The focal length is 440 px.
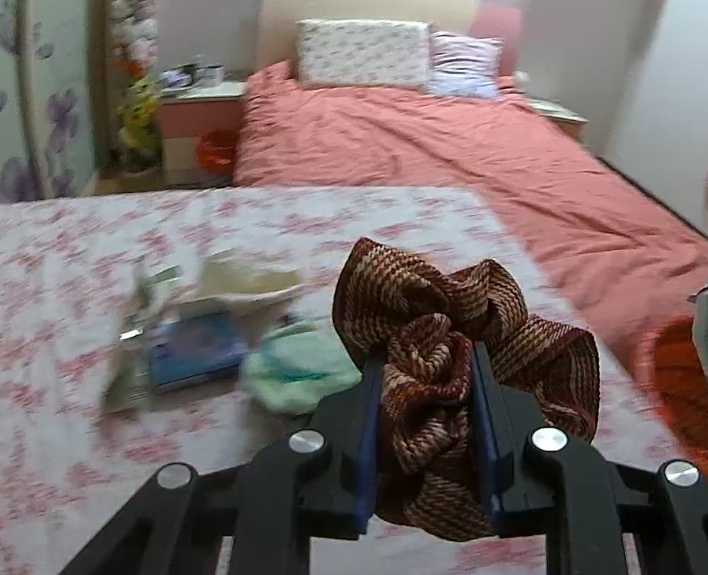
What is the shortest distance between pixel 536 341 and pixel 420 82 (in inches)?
84.63

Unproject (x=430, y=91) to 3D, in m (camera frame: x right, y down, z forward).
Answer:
(0.359, -0.979, 2.012)

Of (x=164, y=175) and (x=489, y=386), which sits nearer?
(x=489, y=386)

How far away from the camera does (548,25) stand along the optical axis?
215.4 centimetres

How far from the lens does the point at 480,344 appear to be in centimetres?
11.0

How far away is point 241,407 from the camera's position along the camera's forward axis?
0.29 meters

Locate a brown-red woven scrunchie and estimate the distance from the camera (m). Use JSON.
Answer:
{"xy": [467, 317], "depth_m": 0.120}

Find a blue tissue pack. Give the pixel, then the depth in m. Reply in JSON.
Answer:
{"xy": [197, 352], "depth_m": 0.300}

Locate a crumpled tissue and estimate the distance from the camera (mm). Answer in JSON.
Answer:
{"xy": [247, 277], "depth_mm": 337}

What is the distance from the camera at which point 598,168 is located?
4.938 feet

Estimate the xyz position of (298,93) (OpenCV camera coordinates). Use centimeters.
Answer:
(-26.1, -82.0, 174.4)

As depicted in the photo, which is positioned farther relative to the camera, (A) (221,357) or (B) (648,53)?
(B) (648,53)

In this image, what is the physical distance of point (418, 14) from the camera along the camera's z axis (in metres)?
1.95

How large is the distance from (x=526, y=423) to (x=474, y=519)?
32mm

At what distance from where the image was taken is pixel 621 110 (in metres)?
2.60

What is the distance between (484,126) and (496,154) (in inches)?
12.53

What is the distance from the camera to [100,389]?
284mm

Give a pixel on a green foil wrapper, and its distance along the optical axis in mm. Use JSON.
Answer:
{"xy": [136, 359], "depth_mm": 285}

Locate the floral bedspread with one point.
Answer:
(5,302)

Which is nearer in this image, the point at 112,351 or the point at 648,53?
the point at 112,351

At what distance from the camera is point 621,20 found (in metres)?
2.17

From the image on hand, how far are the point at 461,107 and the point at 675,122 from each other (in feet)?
5.39
